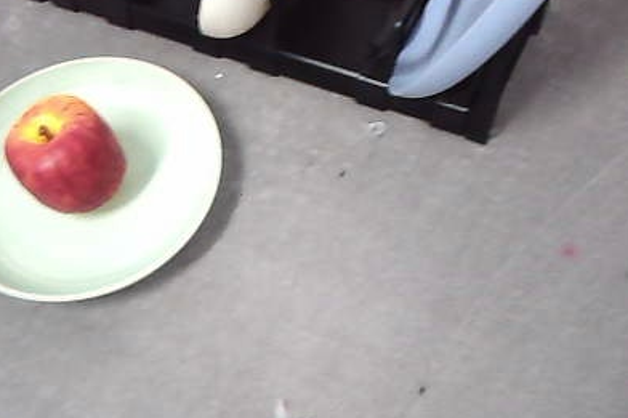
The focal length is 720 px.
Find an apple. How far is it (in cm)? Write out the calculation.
Position in the image: (64, 152)
Opposite edges: (30, 192), (101, 120)
Apparent size = √((101 − 30)² + (192 − 120)²) = 101 px
Physical size ≈ 6.5 cm
Distance from the camera = focal length × physical size / apparent size = 720 × 6.5 / 101 = 46.3 cm
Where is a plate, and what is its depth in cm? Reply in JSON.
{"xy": [21, 249], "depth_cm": 49.6}
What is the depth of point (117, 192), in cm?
51.3
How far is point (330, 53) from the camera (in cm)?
54.4
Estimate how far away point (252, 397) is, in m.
0.446
